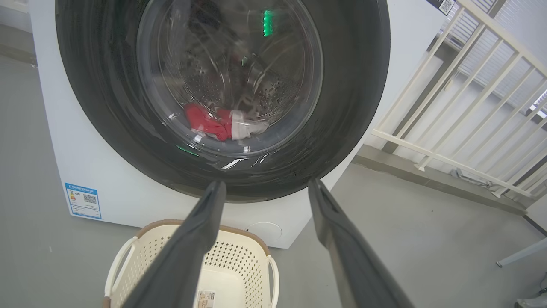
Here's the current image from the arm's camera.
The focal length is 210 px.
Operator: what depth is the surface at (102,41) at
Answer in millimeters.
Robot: 280 mm
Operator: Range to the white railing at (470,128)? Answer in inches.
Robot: 63.8 in
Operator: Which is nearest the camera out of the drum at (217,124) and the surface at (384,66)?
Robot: the surface at (384,66)
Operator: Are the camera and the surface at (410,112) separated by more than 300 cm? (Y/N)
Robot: N
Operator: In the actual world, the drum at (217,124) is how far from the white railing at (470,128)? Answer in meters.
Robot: 2.073 m
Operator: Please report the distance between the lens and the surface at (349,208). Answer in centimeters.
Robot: 102.7 cm
